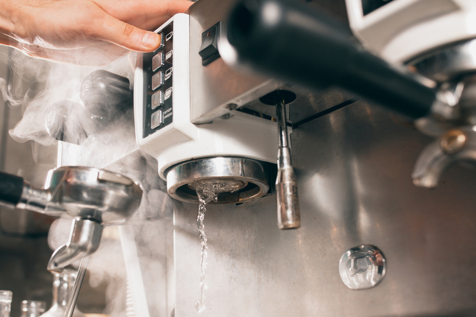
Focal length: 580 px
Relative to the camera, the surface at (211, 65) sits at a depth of 45.6 cm.
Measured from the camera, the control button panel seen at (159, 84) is 50.2 cm away.
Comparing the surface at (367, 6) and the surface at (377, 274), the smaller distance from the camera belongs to the surface at (367, 6).
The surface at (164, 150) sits 50.1 cm from the camera.
